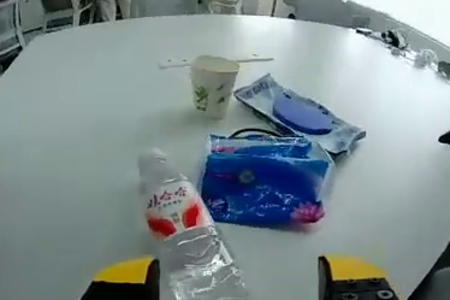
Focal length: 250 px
1. Ignore everything else; how wide is the red-and-white label at (176, 210)?
Options: 2 in | 4 in | 1 in
2 in
2. For this image, determine the depth of the red-and-white label at (176, 210).
Options: 15 in | 7 in | 4 in
7 in
3. Determine whether the paper cup at (213, 72) is narrower than 3 in.
Options: No | Yes
Yes
